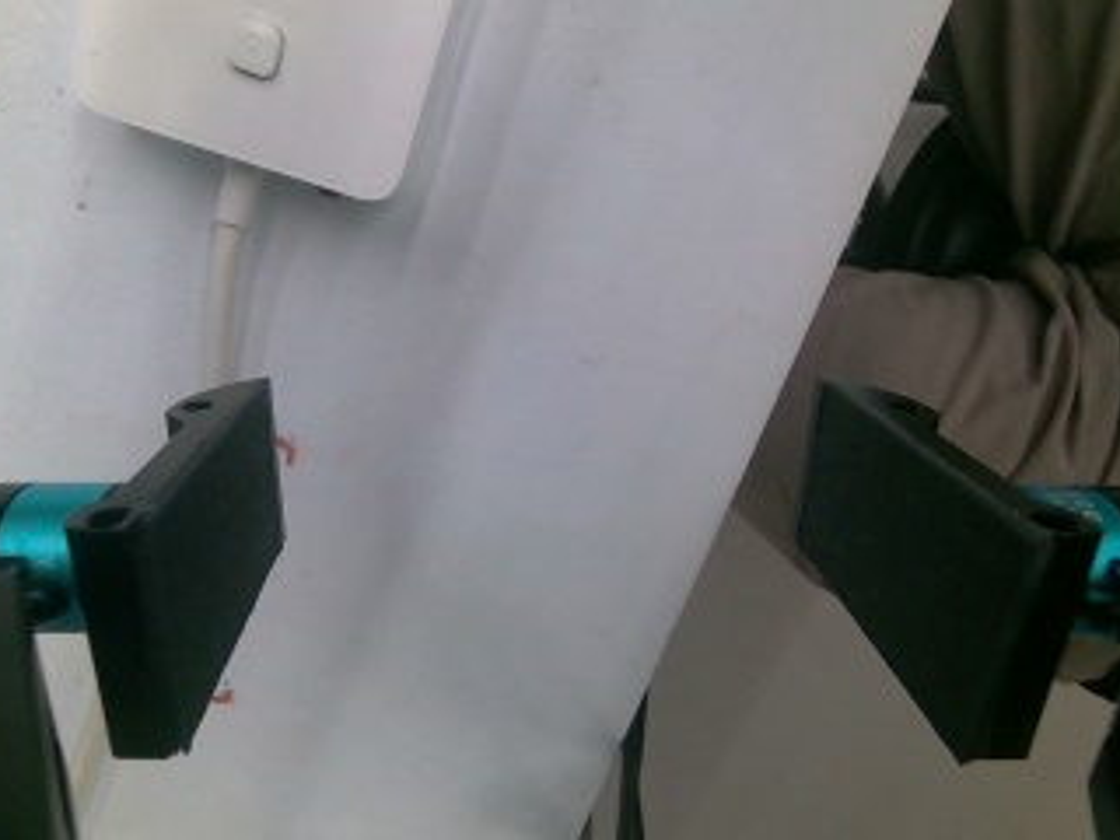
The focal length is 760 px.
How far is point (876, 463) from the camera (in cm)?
9.3
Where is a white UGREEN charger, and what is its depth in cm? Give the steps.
Position in the image: (285, 82)
Endpoints: (82, 99), (421, 99)
Span in the image = 421 - 82 = 339 px
Real span ≈ 8.4 cm
Distance = focal length × real span / span in the image = 760 × 8.4 / 339 = 18.8 cm
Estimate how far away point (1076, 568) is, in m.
0.07
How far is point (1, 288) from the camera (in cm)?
22.6
